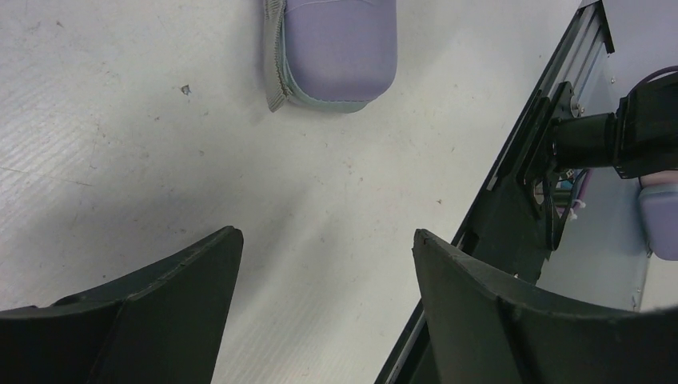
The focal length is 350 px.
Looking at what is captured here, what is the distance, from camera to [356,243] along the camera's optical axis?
0.779 ft

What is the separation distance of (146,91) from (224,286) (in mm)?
99

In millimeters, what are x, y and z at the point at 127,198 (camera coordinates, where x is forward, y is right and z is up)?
(154, -94, -1)

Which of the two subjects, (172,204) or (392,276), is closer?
(172,204)

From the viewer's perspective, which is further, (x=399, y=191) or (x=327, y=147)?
(x=399, y=191)

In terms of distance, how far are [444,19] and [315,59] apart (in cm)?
19.3

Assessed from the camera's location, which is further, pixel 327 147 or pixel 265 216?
pixel 327 147

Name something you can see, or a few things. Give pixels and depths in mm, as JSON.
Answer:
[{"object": "black rail", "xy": [512, 209], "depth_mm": 369}]

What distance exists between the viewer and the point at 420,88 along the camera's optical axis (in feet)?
0.92

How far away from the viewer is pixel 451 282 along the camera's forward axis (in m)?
0.10

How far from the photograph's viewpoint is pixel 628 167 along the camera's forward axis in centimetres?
35.4

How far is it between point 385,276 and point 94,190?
18.6 cm

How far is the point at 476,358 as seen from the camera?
0.08 m

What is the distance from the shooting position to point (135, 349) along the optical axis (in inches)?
2.89

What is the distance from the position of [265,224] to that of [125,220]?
6.9cm

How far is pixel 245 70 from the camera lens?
18.9 cm

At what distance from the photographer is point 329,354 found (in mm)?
222

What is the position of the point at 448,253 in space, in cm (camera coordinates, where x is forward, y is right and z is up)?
(10.9, 3.5, -1.8)
